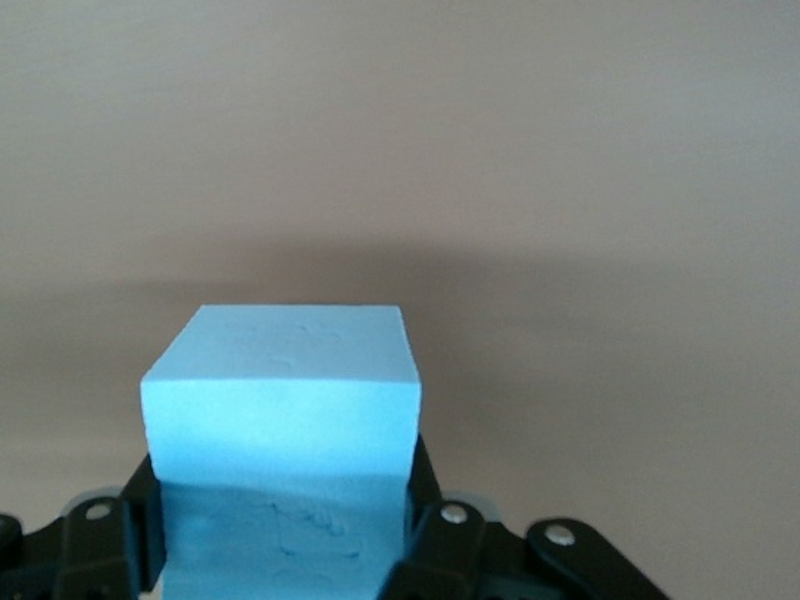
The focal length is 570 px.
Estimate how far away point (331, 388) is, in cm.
11.8
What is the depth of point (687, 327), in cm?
25.7
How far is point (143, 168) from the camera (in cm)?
22.9
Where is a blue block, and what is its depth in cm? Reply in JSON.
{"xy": [281, 411], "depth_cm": 11.9}
